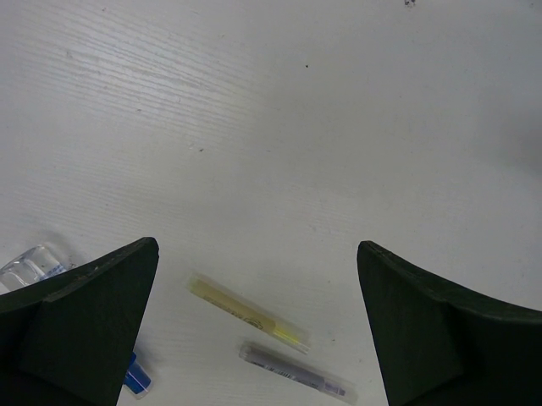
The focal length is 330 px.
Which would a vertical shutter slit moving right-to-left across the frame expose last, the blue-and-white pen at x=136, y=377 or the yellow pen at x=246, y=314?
The blue-and-white pen
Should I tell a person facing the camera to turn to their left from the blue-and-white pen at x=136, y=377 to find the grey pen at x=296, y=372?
Yes
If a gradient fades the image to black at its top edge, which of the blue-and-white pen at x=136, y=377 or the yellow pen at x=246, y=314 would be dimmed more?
The yellow pen
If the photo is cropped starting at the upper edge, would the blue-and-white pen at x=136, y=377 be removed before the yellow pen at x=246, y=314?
No
